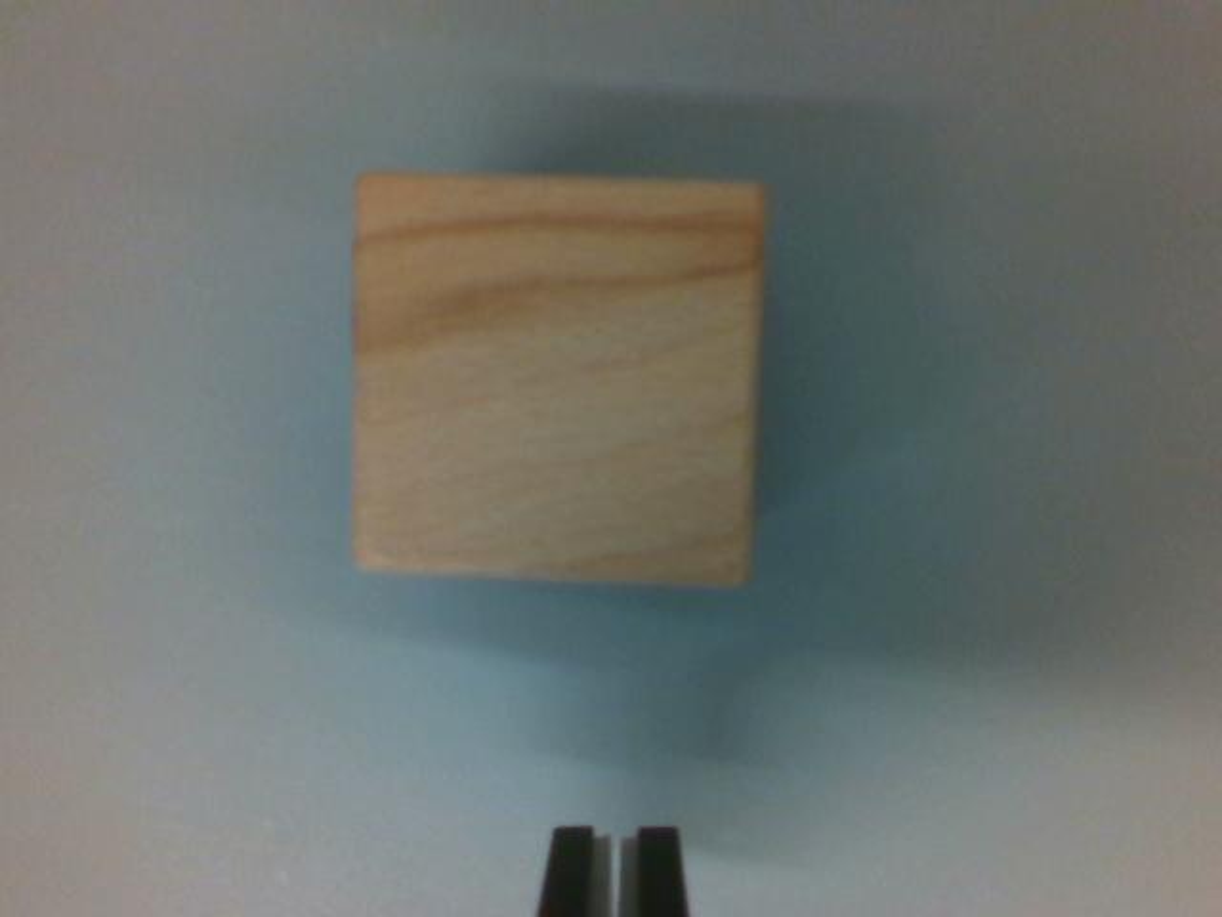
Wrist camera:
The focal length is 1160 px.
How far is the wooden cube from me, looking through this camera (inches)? About 5.0 inches.
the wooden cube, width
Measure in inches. About 1.7 inches.
